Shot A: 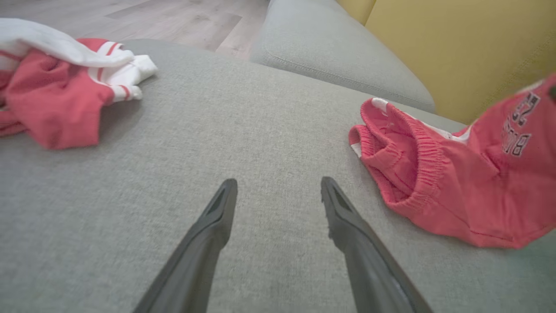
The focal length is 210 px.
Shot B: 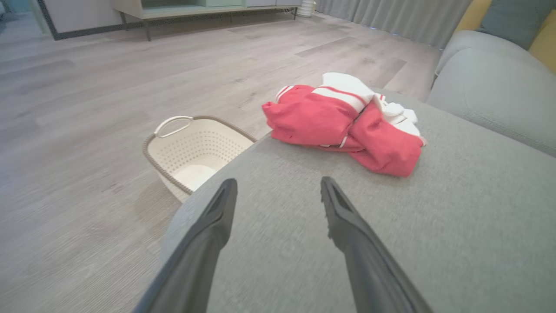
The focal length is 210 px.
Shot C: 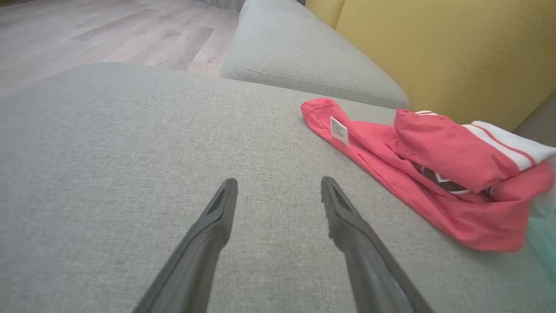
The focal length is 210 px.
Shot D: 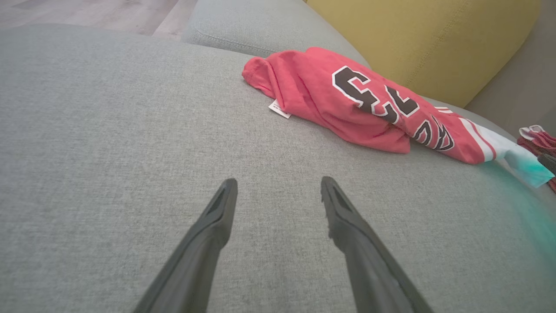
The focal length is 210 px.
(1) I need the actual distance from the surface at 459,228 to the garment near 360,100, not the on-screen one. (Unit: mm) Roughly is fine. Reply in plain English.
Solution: Looks like 155 mm.
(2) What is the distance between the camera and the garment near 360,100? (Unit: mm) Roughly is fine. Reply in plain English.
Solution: Depth: 198 mm.
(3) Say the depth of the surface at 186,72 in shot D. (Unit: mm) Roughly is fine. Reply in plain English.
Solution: About 248 mm.
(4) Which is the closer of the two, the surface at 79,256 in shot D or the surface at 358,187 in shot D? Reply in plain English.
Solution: I'd say the surface at 79,256 in shot D.
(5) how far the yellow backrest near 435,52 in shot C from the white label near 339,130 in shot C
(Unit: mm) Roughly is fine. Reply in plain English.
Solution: Looks like 624 mm.
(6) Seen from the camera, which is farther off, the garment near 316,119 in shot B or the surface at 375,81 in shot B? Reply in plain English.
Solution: My answer is the surface at 375,81 in shot B.
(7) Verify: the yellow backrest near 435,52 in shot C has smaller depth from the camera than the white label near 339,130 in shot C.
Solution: nope
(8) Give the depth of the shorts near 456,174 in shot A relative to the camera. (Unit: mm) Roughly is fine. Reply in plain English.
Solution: The shorts near 456,174 in shot A sits about 173 mm away.
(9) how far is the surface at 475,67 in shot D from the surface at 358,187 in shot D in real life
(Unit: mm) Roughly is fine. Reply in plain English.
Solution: It comes to 681 mm.
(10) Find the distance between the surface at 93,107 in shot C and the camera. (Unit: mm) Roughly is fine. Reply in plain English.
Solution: The camera is 224 mm from the surface at 93,107 in shot C.
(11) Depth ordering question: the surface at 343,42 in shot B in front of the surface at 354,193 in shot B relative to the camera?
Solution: nope
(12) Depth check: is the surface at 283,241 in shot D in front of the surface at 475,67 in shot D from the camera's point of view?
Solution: yep
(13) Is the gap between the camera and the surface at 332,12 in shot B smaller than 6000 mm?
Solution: yep
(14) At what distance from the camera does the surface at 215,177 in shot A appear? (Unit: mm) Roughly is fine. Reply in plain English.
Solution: The surface at 215,177 in shot A sits about 170 mm away.
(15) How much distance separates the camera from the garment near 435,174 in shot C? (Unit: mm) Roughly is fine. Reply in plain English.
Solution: Roughly 198 mm.
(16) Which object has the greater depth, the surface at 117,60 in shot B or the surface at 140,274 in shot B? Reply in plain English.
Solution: The surface at 117,60 in shot B is deeper.
